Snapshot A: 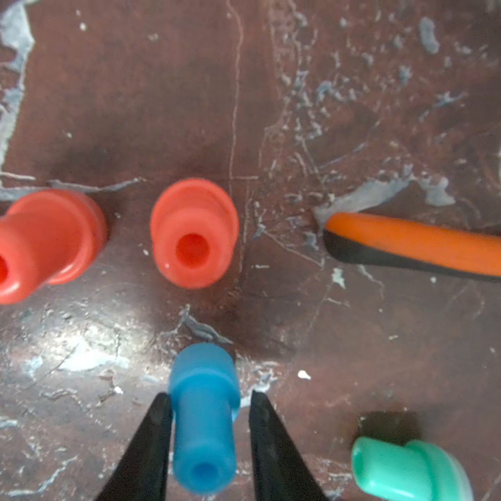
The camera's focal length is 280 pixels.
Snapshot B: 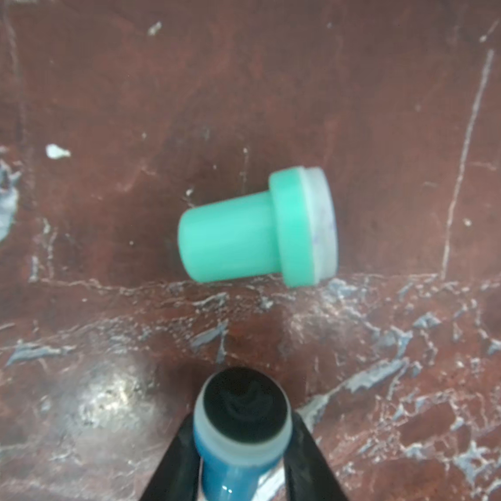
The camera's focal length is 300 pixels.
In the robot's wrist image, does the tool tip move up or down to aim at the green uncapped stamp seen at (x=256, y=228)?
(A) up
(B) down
(A) up
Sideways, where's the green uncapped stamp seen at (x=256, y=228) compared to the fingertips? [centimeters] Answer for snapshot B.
right by 0.3 cm
